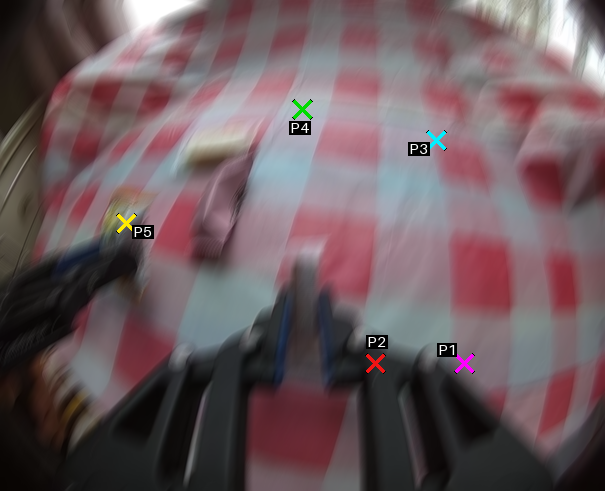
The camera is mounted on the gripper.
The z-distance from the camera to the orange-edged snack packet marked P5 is 11 cm.
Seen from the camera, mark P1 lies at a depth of 10 cm.
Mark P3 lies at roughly 19 cm from the camera.
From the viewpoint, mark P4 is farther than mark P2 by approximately 16 cm.
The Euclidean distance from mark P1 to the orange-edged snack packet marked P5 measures 22 cm.
